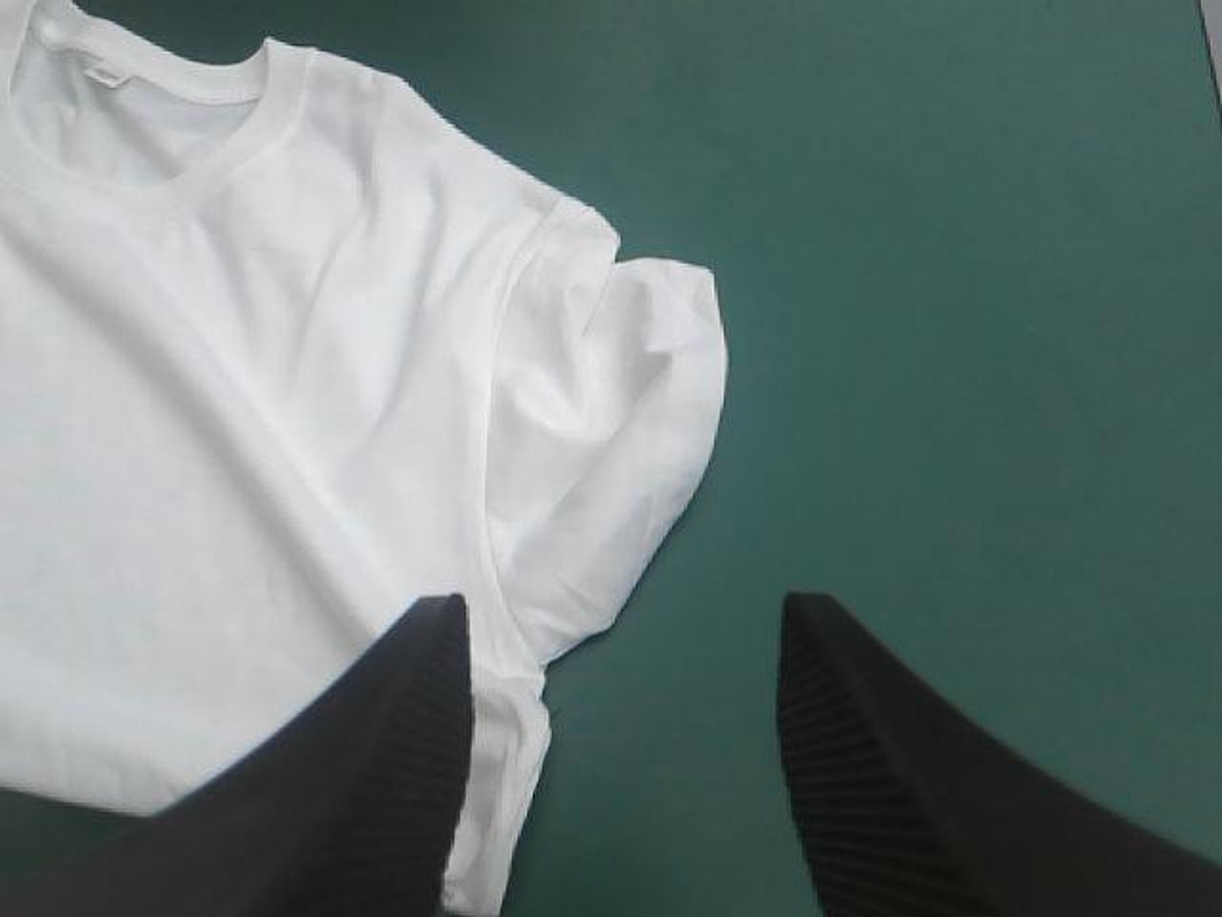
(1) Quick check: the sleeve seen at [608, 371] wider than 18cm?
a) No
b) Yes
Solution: a) No
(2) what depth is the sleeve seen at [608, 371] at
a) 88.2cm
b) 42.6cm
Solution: b) 42.6cm
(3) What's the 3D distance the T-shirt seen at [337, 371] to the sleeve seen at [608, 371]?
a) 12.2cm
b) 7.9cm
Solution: a) 12.2cm
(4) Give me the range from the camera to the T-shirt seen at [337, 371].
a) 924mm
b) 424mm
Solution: b) 424mm
